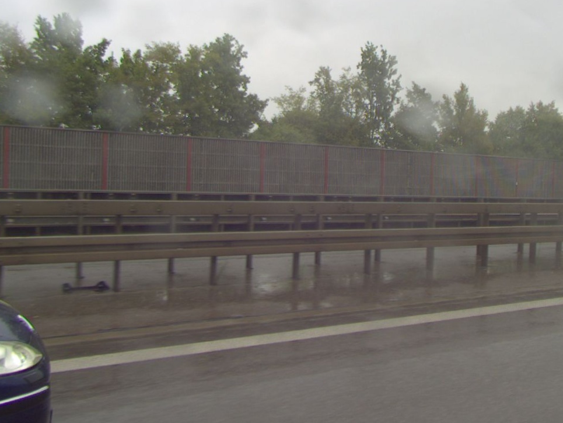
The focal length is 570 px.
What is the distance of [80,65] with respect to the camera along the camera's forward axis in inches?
1108

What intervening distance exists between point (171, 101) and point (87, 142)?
5.21 meters

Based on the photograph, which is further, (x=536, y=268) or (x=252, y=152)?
(x=252, y=152)

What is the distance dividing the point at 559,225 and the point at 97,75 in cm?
2432

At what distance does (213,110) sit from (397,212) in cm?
2097

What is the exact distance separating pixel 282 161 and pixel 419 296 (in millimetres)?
23792

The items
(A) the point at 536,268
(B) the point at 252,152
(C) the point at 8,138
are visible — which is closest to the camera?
(A) the point at 536,268

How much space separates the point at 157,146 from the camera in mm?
27711

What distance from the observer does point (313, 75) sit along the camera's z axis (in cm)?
3632

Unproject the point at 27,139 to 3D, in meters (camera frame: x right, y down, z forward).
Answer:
(-10.92, -2.98, 25.15)

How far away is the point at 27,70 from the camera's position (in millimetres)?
27403

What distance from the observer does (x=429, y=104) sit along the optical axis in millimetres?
39495

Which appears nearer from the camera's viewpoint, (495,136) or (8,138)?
(8,138)

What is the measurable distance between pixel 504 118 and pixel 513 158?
828 centimetres

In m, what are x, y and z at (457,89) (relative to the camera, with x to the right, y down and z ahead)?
(13.22, -8.79, 42.26)

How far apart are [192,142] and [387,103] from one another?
15.7 m

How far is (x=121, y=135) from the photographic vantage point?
26966 millimetres

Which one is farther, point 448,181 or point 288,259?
point 448,181

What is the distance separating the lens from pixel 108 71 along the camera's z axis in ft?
93.7

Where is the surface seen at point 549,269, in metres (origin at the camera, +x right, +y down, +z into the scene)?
(4.62, 0.95, 9.72)

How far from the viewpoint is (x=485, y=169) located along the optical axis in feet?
126

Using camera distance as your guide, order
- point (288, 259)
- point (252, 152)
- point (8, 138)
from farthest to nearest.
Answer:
point (252, 152)
point (8, 138)
point (288, 259)

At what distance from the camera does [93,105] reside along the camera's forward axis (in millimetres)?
26599
